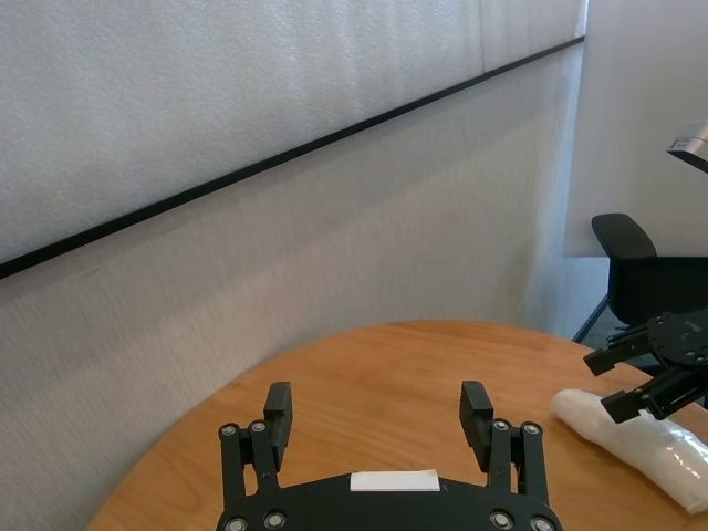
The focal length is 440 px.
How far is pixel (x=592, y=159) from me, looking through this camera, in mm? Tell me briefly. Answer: Seen from the camera, pixel (x=592, y=159) lies at a depth of 1068 millimetres.
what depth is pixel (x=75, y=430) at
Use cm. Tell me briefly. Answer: Along the camera's viewing axis, pixel (x=75, y=430) is 43.4 centimetres out.
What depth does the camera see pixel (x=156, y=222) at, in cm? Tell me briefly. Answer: In this image, the depth of pixel (x=156, y=222) is roughly 44.5 centimetres.
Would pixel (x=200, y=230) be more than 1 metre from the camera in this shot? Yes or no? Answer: No
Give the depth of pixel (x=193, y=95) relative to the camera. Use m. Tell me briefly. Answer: Pixel (x=193, y=95) sits 0.423 metres from the camera.
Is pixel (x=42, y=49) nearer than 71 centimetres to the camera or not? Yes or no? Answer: Yes
